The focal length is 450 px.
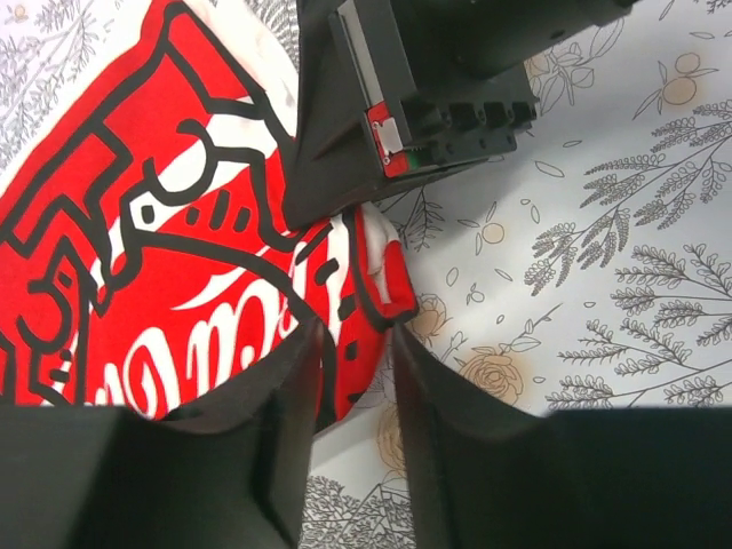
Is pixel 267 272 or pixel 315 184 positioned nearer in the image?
pixel 315 184

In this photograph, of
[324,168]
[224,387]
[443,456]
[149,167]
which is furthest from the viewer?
[149,167]

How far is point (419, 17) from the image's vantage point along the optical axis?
0.378 feet

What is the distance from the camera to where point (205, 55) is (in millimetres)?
209

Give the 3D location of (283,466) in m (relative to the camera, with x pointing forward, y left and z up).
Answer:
(0.093, 0.015, -0.039)

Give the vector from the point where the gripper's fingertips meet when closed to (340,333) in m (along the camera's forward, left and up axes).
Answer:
(0.024, 0.005, -0.003)

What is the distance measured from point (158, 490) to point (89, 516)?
0.036ft

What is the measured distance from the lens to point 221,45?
0.681ft

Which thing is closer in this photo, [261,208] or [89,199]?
[261,208]

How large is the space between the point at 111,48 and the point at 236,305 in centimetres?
15.3

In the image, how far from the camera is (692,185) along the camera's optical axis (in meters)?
0.174

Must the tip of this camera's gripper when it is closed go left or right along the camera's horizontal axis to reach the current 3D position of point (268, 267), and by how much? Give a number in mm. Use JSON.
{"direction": "left", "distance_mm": 38}

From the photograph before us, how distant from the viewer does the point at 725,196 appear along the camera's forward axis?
0.559 ft

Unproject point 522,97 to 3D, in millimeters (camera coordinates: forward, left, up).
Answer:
(152, -56, 62)

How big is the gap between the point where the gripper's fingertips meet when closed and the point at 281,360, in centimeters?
4.5

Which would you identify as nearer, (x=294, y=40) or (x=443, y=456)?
(x=443, y=456)

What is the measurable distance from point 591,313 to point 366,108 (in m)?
0.127

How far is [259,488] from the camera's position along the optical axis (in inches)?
2.84

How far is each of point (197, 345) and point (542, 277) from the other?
0.514 ft

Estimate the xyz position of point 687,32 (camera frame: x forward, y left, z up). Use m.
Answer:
(0.174, -0.130, 0.097)

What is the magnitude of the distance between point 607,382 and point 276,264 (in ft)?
0.484

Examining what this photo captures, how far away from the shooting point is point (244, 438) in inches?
2.49

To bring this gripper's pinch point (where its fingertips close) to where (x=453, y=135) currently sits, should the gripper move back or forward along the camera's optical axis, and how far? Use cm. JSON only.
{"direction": "back", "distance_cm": 2.0}

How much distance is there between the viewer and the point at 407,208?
8.07 inches

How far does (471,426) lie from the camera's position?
67 millimetres

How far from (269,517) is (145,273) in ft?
0.555

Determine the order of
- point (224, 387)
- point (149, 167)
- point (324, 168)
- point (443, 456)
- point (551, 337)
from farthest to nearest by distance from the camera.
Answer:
1. point (149, 167)
2. point (551, 337)
3. point (324, 168)
4. point (224, 387)
5. point (443, 456)
